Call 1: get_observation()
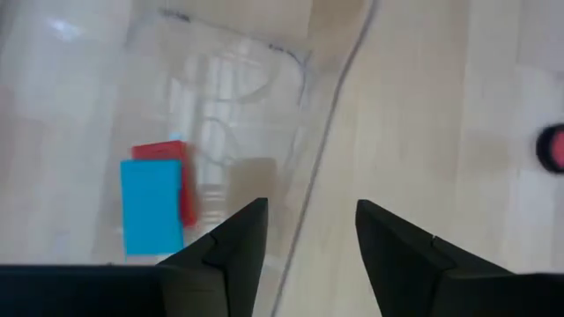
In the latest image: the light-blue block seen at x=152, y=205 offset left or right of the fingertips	left 0.09 metres
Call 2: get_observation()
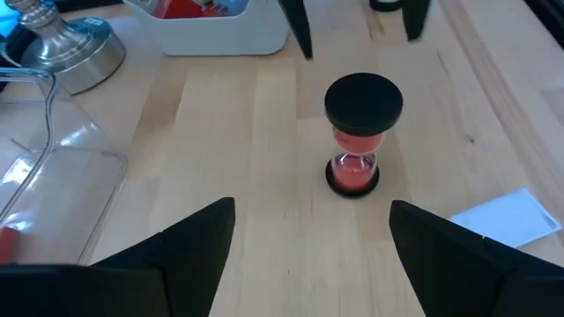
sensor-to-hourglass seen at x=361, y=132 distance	0.16 metres
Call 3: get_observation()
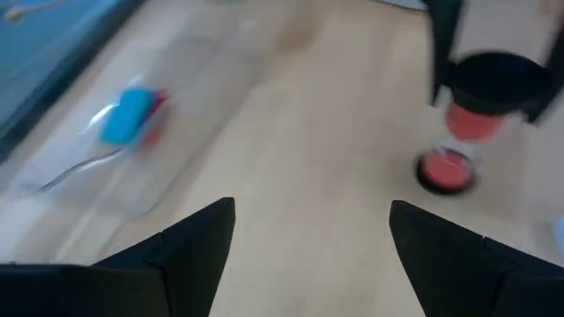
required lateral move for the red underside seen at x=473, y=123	right
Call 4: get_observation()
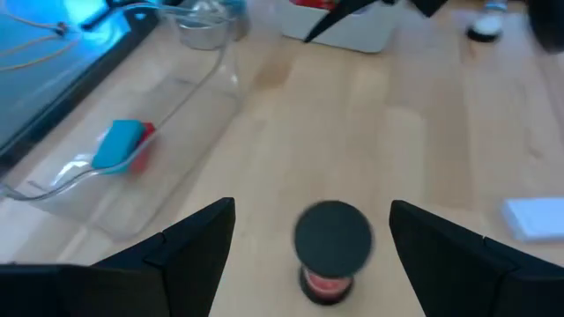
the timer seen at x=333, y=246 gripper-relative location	right 0.02 metres, then down 0.04 metres, then forward 0.04 metres
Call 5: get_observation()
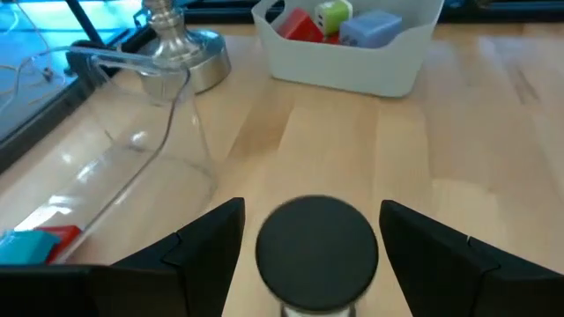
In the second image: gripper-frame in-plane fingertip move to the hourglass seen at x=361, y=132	right 0.03 metres, then up 0.01 metres
